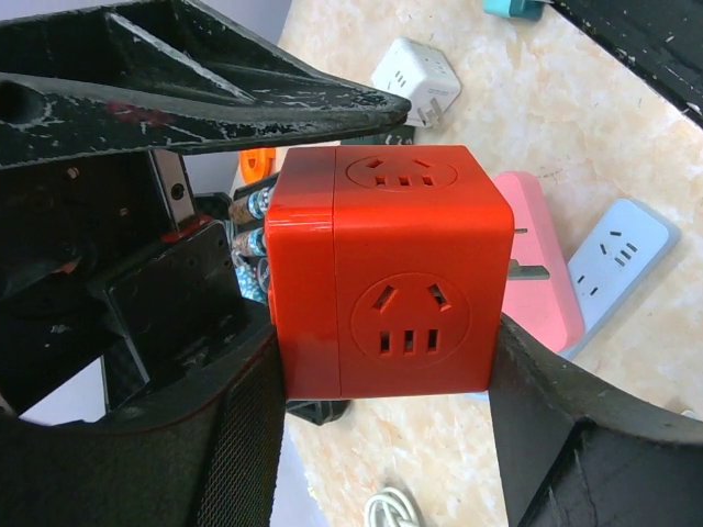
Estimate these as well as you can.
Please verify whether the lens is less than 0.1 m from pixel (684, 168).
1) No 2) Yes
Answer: 1
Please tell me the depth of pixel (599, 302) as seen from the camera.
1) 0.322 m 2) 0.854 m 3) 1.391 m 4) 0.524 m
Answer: 1
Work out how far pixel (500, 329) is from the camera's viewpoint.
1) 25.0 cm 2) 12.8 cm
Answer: 2
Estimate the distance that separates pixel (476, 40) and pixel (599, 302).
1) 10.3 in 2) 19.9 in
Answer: 1
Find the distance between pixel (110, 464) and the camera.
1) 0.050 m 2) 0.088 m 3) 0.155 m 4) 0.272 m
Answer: 1
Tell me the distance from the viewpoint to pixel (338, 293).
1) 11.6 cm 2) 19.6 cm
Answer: 1
